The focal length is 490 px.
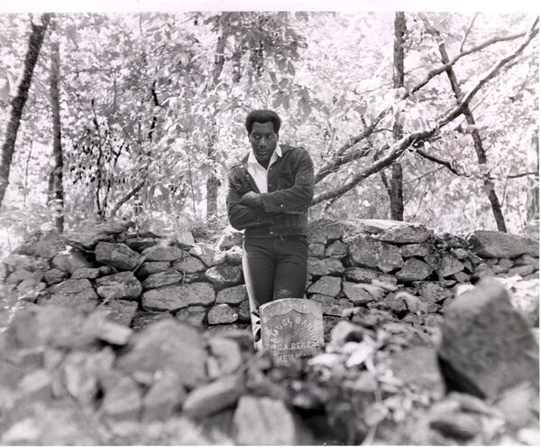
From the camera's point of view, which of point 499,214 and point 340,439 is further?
point 499,214

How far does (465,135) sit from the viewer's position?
16.3 feet

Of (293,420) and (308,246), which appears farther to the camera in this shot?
(308,246)

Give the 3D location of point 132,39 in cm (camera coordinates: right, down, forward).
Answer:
(-120, -160, 427)

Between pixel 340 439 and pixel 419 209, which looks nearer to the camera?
pixel 340 439

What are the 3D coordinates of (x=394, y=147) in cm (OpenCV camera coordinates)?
(125, -77, 496)

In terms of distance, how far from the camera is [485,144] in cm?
497

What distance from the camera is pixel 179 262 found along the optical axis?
15.6 feet

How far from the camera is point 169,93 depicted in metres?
4.94

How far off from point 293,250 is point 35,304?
216 cm

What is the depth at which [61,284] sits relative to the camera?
444 centimetres

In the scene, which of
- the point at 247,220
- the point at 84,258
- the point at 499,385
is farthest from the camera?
the point at 84,258

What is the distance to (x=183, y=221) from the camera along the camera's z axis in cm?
423

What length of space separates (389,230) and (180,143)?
7.28ft

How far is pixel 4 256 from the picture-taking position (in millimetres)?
4113

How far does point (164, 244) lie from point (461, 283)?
9.71ft

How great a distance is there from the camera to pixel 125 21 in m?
4.05

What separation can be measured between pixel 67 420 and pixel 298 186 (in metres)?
2.40

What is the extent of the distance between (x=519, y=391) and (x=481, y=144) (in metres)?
3.55

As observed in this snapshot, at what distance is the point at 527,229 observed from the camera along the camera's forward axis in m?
4.24

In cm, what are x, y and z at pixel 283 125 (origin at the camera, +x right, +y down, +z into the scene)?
(13, -95, 472)

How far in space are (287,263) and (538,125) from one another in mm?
2051

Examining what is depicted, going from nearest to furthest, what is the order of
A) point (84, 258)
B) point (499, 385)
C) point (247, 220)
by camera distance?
point (499, 385), point (247, 220), point (84, 258)
